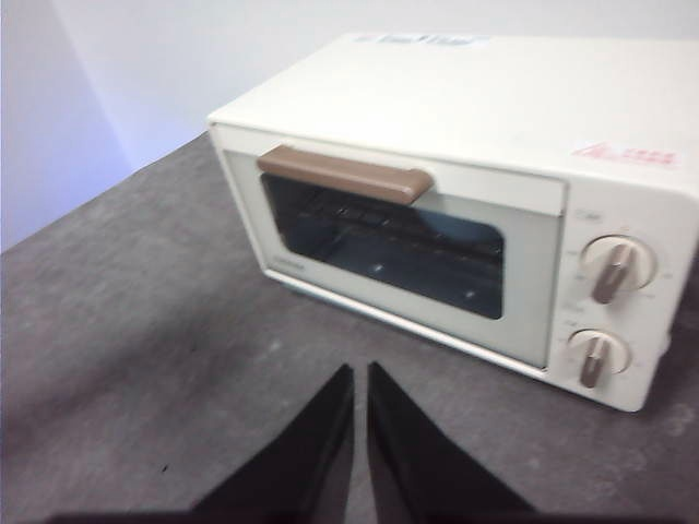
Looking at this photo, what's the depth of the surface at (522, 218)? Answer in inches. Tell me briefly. Close to 11.6 inches.
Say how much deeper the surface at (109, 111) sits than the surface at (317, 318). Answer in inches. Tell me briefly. Just about 22.3 inches.
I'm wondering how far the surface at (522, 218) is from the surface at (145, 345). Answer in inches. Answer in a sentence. That's roughly 15.7 inches.
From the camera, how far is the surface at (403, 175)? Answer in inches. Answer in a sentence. It's roughly 12.4 inches from the lens.
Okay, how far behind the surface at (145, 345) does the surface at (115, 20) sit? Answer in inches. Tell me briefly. Just about 16.1 inches.
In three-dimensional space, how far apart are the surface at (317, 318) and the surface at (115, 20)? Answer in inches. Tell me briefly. Around 30.5 inches.
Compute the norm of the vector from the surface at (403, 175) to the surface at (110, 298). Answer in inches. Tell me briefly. Estimated: 16.9 inches.
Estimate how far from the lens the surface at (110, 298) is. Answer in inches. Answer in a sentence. It's roughly 22.9 inches from the lens.
